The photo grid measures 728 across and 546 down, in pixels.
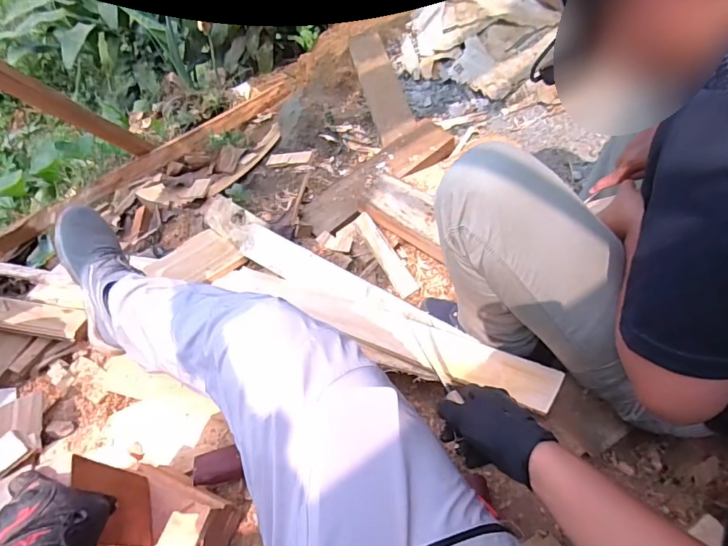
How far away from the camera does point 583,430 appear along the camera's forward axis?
0.718 meters

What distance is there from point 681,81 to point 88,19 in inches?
106.48

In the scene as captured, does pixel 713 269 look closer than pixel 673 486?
Yes

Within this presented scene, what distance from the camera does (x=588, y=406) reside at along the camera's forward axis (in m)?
0.730

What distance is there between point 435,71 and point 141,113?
4.644 ft

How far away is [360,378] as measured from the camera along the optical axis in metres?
0.468

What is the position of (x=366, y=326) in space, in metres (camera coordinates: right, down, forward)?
(0.005, 0.098, 0.823)

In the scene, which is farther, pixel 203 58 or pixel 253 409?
pixel 203 58

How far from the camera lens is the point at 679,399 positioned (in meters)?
0.449

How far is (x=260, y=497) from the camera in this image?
1.485ft

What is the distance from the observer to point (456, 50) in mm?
1513

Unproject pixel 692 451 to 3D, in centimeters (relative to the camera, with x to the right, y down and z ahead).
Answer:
(55.4, 30.1, 75.6)

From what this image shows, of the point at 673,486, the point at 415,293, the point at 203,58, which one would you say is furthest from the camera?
the point at 203,58

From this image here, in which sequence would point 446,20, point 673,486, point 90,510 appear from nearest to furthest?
point 90,510
point 673,486
point 446,20

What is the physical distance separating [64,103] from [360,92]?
901mm

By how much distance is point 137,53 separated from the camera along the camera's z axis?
2.383 m

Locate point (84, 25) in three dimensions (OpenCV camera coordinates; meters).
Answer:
(-1.389, -1.231, 2.229)

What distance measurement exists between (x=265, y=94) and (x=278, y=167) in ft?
1.661

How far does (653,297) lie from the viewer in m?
0.424

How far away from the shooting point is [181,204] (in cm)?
136.1

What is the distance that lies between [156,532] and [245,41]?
2248 millimetres

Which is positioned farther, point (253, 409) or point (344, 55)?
point (344, 55)

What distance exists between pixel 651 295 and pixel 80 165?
2.160 metres
